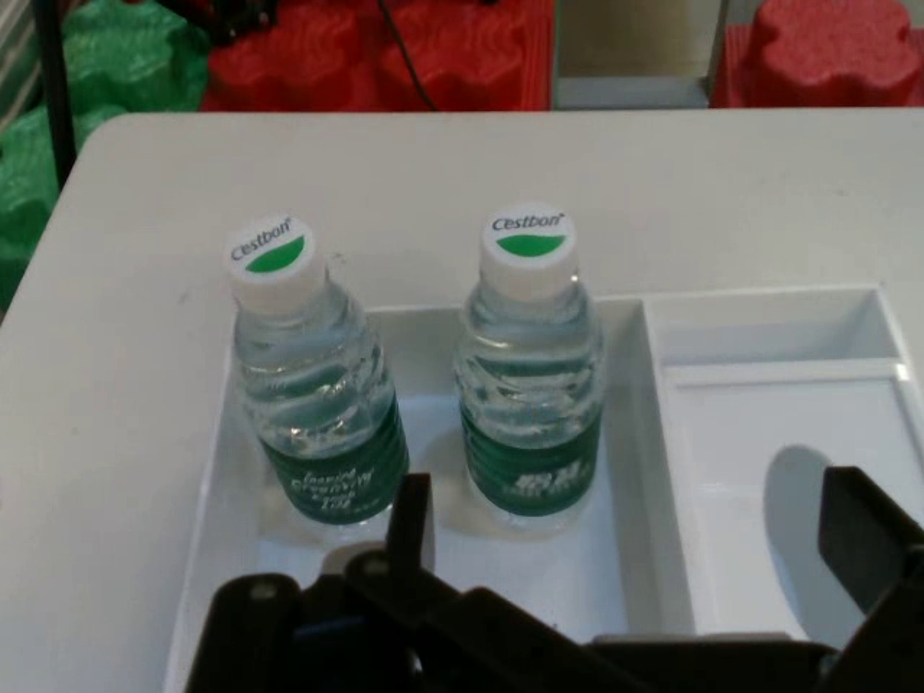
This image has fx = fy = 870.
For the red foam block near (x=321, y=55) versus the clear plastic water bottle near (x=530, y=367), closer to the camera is the clear plastic water bottle.
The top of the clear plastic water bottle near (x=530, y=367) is 19 cm above the table.
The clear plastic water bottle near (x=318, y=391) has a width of 6 cm.
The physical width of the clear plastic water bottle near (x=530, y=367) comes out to 6 cm.
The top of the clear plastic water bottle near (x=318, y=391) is 19 cm above the table.
